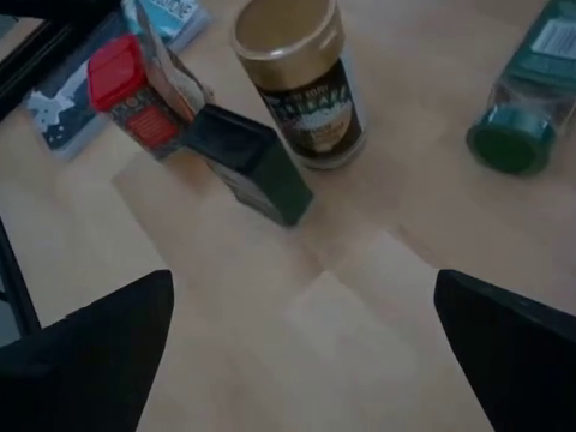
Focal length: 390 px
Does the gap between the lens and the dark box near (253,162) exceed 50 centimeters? No.
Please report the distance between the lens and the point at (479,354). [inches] 3.5
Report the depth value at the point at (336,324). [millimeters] 240
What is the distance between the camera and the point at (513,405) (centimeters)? 7.9
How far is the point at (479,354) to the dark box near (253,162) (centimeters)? 15.0
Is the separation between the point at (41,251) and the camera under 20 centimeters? No.
